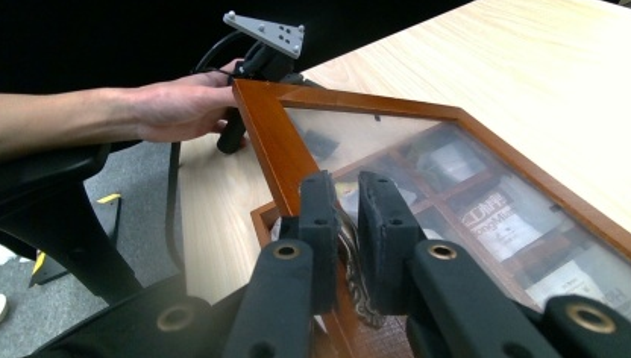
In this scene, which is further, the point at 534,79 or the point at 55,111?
the point at 534,79

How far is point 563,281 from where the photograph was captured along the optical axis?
0.617 ft

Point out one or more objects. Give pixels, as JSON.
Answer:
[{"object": "small metal clasp", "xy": [348, 248]}]

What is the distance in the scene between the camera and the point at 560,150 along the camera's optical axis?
0.984ft

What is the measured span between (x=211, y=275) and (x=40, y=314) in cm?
134.8

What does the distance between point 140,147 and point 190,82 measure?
1.692 meters

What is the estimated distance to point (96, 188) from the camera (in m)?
1.662

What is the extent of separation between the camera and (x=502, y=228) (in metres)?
0.213

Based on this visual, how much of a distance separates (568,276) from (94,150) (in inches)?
16.92

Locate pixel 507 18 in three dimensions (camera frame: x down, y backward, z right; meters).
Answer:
(-0.227, -0.464, 0.272)

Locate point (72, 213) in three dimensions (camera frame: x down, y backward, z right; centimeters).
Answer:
(4.1, -39.4, -29.3)

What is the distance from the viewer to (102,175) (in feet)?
5.650

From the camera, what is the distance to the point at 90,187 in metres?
1.684

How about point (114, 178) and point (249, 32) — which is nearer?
point (249, 32)

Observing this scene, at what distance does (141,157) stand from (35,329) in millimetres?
873

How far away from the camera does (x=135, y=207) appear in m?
1.488

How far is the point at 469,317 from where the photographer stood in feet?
0.174

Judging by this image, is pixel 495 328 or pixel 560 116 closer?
pixel 495 328
